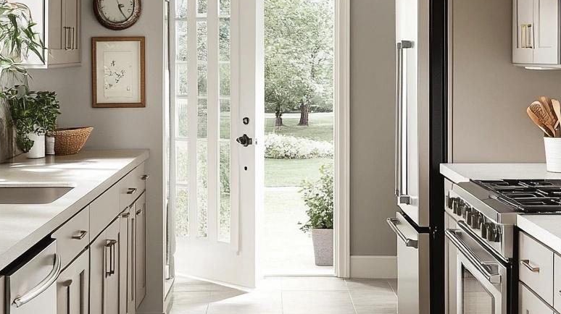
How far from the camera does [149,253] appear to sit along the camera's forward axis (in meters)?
4.98

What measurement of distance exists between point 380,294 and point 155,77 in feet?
6.66

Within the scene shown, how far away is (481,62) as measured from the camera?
4189 mm

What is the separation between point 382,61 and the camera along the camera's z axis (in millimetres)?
5985

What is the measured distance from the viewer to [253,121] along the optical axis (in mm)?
5702

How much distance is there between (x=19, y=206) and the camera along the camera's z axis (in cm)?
306

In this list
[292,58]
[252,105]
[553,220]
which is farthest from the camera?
[292,58]

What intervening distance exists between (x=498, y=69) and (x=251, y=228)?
2.15 m

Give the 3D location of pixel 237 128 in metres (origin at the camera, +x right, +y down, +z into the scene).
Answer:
(-0.28, -0.19, 5.72)

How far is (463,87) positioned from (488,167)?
0.40 meters

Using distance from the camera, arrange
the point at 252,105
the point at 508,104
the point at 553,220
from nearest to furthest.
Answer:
the point at 553,220 < the point at 508,104 < the point at 252,105

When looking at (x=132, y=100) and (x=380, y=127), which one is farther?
(x=380, y=127)

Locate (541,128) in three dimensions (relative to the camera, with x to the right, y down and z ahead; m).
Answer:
(1.19, -0.13, 4.06)

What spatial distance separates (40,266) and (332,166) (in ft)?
15.2

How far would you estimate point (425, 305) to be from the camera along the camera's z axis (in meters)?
4.34

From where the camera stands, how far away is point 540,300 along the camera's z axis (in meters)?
2.81

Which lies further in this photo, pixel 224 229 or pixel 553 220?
pixel 224 229

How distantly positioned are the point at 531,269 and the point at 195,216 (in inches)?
129

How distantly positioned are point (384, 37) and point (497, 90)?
1.87 metres

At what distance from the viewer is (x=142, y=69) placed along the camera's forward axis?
4.90 metres

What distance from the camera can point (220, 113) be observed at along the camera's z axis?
226 inches

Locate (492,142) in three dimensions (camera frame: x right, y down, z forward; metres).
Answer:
(1.01, -0.07, 4.23)
